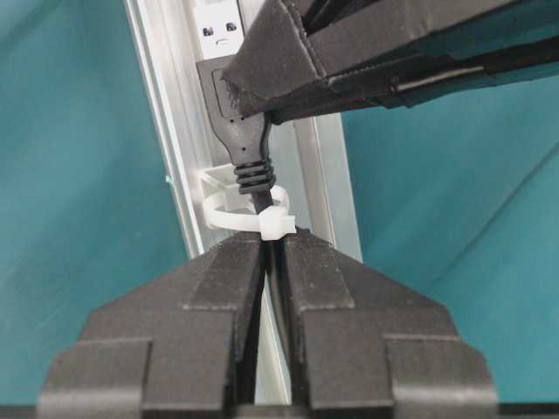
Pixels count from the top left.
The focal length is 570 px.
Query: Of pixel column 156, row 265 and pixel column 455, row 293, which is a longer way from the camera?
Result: Pixel column 455, row 293.
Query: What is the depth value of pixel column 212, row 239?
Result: 0.190 m.
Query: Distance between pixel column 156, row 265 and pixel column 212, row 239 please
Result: 0.034 m.
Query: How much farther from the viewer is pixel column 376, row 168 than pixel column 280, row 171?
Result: 0.044 m.
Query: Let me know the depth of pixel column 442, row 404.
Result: 0.078 m.
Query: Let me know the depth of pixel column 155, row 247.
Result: 0.211 m.
